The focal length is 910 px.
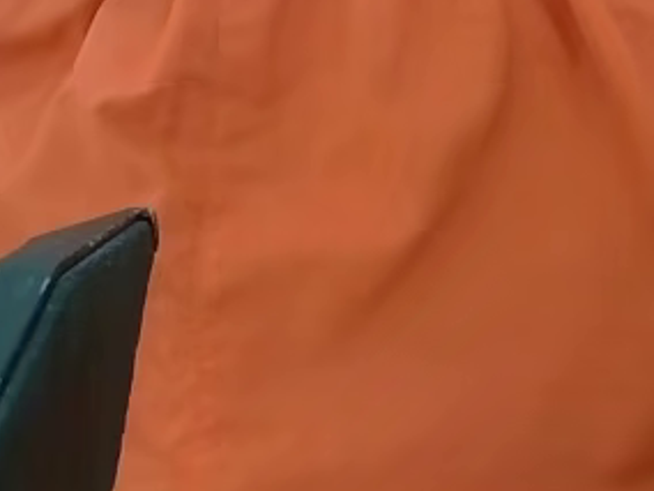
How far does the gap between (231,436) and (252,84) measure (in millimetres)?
96

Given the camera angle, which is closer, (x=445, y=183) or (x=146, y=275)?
(x=146, y=275)

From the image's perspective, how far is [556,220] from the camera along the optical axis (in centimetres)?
22.3

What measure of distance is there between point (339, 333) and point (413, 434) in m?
0.031

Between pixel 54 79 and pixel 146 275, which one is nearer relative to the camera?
pixel 146 275

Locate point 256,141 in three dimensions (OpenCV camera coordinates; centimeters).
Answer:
(-1.9, -2.8, 24.6)

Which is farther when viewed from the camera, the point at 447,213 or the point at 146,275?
the point at 447,213

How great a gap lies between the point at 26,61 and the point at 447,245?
0.472 feet

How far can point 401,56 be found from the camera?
247 mm

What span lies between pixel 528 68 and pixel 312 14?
0.064 meters

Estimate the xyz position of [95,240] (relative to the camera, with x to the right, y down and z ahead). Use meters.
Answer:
(-0.022, -0.001, 0.089)

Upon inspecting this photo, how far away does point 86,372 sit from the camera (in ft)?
0.270

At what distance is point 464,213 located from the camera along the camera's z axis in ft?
0.748

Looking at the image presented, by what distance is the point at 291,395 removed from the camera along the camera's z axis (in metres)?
0.218

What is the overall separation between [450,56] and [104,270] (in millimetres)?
173

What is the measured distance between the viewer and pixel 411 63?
0.245 m

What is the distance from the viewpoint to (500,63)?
0.788 feet

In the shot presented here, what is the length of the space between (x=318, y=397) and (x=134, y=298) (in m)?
0.123

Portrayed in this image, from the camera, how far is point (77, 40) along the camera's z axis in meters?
0.279

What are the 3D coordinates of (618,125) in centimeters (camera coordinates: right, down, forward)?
(7.4, -3.0, 22.6)

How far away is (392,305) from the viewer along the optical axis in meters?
0.223
